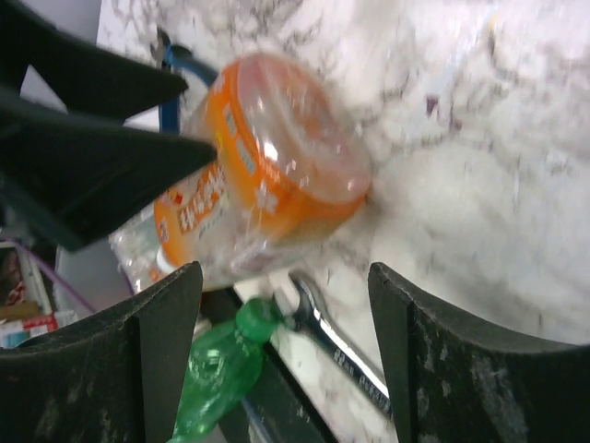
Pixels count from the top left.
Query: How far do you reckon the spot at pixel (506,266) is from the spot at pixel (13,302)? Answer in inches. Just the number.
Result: 107.9
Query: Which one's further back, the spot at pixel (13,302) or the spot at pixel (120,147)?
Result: spot at pixel (13,302)
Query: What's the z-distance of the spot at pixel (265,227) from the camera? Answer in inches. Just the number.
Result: 7.1
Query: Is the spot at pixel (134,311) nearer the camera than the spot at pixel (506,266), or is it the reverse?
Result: spot at pixel (134,311)
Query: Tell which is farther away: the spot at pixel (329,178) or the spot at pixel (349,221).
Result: spot at pixel (349,221)
